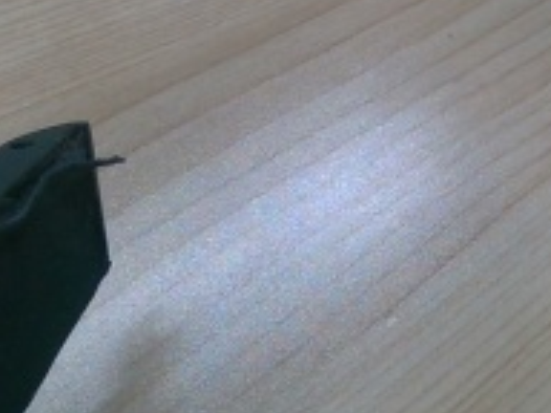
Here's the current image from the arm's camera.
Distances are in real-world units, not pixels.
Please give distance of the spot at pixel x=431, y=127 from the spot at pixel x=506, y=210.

29 millimeters

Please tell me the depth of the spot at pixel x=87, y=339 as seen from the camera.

131 millimeters

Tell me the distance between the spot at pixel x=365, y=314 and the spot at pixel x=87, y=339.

58 millimeters

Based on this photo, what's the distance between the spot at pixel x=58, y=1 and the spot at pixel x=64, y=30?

10 millimeters

